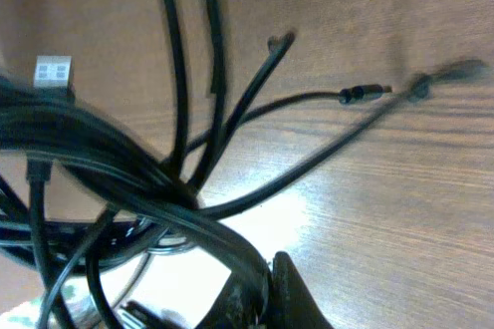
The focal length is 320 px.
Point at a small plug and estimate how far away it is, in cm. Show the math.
Position in the image: (366, 93)
Endpoints: (338, 98), (390, 88)
Size in the image = √((390 - 338)² + (98 - 88)²) = 53 px
Real size ≈ 3.7 cm
Depth = focal length · real size / size in the image = 320 · 3.7 / 53 = 22.3 cm
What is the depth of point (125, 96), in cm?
43.1
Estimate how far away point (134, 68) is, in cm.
40.3
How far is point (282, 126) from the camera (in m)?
0.281
